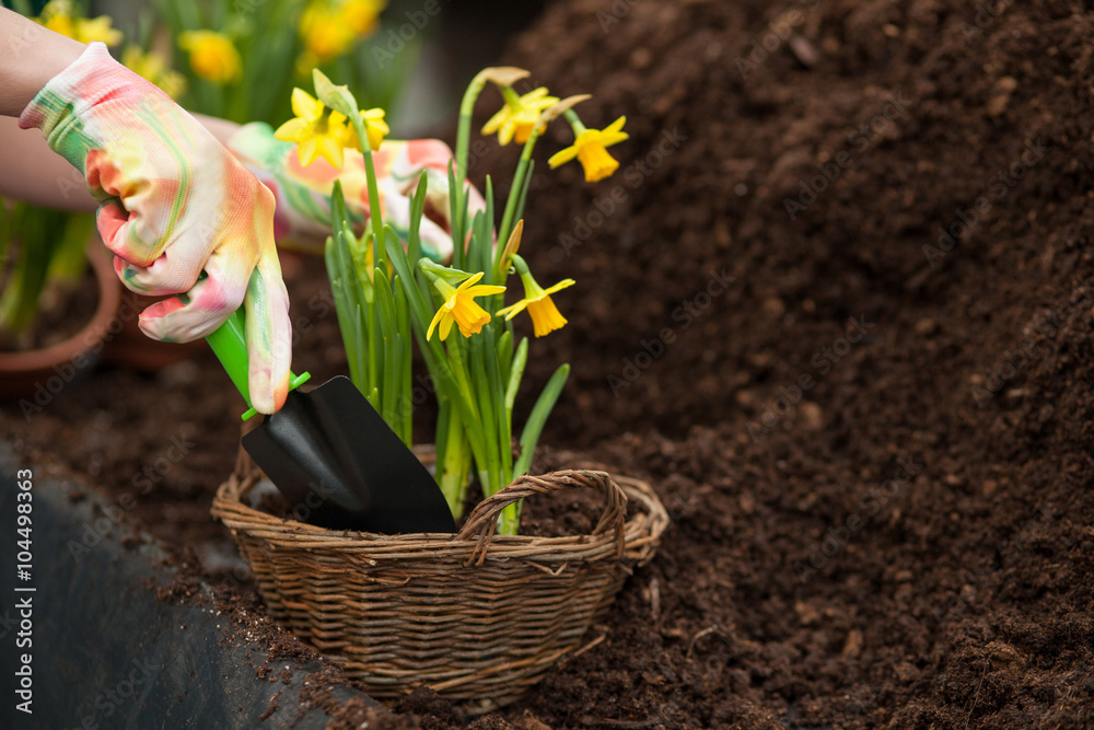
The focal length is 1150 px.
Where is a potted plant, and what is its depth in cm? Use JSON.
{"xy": [476, 374], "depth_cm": 75.6}
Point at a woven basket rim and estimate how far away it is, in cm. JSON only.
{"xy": [497, 547], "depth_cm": 68.7}
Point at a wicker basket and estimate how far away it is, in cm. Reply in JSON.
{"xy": [449, 589], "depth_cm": 70.4}
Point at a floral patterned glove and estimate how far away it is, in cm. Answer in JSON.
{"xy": [173, 210], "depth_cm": 65.9}
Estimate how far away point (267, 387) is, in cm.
68.7
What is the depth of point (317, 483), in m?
0.726
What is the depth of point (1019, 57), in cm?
91.9
